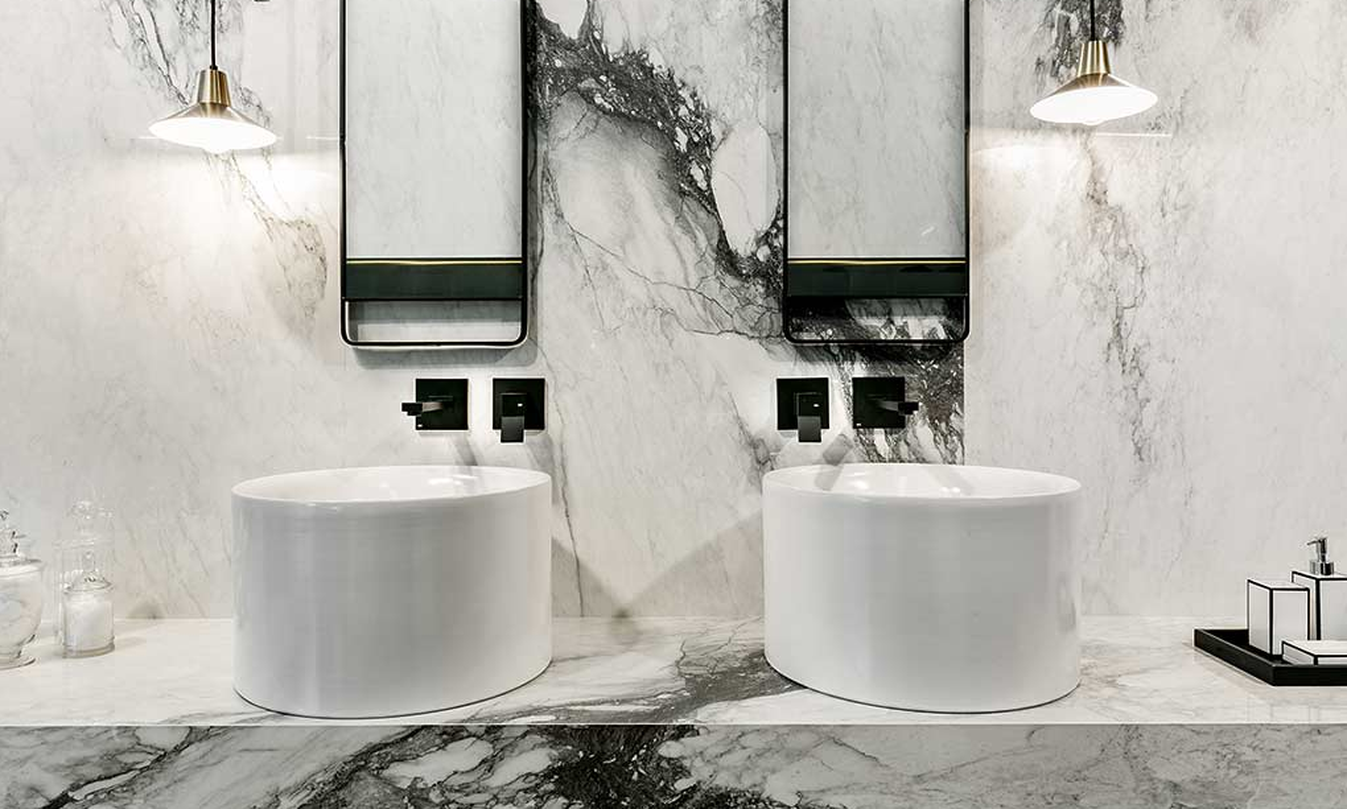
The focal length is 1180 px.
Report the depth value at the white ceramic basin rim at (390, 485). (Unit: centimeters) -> 171.8 centimeters.
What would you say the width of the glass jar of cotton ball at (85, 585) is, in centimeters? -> 7.4 centimeters.
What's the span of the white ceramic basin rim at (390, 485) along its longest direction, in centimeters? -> 45.4 centimeters.
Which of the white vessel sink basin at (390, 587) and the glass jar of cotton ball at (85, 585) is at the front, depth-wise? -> The white vessel sink basin.
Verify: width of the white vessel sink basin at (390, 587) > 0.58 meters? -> No.
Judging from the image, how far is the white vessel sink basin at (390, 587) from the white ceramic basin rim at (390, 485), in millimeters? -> 382 millimeters.
